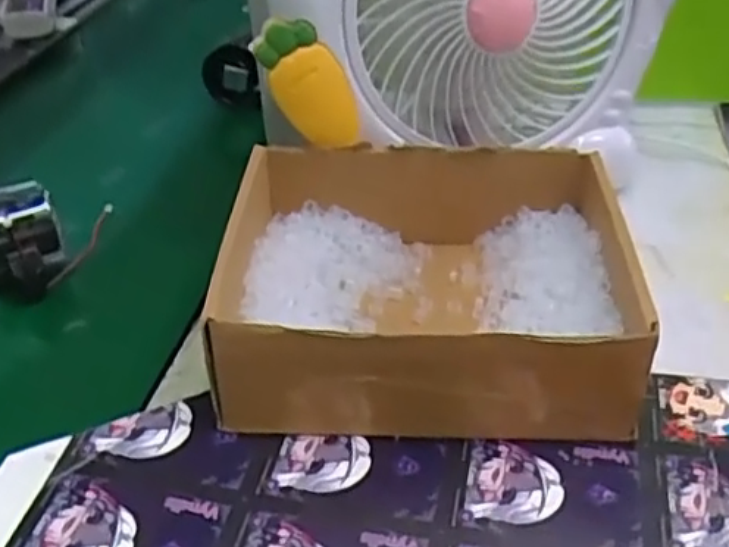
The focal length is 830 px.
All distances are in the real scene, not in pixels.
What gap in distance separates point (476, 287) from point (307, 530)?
189mm

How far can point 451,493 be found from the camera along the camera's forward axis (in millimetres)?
385

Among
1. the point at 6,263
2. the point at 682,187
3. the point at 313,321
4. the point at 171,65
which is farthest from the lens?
the point at 171,65

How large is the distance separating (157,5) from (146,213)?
0.532 metres

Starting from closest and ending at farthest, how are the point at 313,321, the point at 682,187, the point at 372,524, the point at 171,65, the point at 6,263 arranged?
the point at 372,524 < the point at 313,321 < the point at 6,263 < the point at 682,187 < the point at 171,65

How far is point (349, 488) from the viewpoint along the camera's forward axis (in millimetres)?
389

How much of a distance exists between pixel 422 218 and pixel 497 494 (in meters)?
0.201

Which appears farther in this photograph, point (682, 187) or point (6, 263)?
point (682, 187)

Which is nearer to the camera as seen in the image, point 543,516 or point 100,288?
point 543,516

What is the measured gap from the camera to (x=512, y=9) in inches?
19.47

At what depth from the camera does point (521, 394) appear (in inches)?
15.41

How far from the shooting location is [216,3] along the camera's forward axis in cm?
102.0

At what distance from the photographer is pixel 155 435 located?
1.349ft

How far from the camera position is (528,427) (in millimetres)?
405

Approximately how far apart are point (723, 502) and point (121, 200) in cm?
44.6

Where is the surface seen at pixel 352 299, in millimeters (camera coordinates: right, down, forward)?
(-7, 15, 478)

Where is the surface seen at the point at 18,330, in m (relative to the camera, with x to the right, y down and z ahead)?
(-0.227, 0.037, 0.550)

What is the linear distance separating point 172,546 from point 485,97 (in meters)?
0.325

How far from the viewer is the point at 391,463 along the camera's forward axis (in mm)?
400

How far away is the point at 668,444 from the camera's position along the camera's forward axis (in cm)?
40.0

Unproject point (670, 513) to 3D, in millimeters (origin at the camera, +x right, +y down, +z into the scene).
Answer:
(138, 108, 369)

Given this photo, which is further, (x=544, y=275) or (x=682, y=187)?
(x=682, y=187)

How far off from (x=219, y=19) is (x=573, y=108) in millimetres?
624
